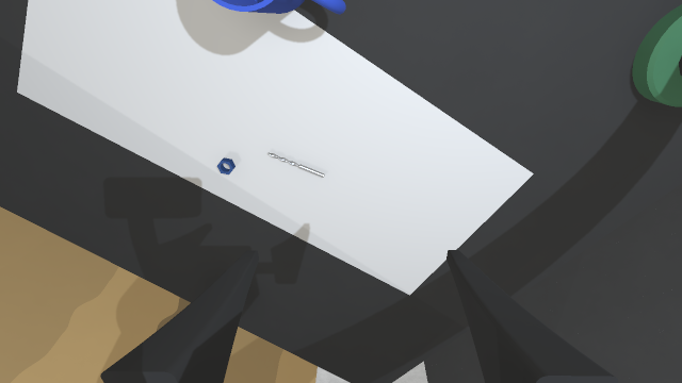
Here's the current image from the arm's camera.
the drill bit horizontal side vs hand = left
left or right from the fingertips to the nut = left
end effector to the nut axial = 22.6 cm
